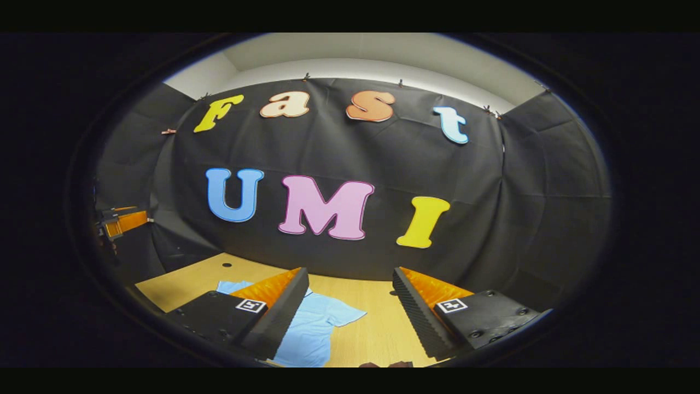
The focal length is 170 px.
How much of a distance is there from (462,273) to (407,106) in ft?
3.270

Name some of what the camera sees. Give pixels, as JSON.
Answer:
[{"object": "desk", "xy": [378, 323]}]

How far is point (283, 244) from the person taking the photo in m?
0.692

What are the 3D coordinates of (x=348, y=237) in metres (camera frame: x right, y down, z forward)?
(-0.007, 0.129, 0.678)

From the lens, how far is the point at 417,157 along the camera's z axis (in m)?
0.579

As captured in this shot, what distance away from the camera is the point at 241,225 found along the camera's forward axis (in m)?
0.652

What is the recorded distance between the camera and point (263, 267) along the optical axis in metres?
0.757

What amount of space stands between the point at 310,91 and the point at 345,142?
1.106ft

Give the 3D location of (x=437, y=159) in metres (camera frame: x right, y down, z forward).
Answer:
(0.357, -0.235, 0.575)

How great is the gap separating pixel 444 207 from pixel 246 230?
91.0cm

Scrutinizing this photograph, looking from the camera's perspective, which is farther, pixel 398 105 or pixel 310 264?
pixel 310 264

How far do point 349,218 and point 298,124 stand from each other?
1.548 feet

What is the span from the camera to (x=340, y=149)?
0.576 metres

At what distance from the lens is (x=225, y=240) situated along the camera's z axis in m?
0.669

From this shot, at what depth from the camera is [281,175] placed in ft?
1.952

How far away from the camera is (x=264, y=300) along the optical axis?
0.076 m
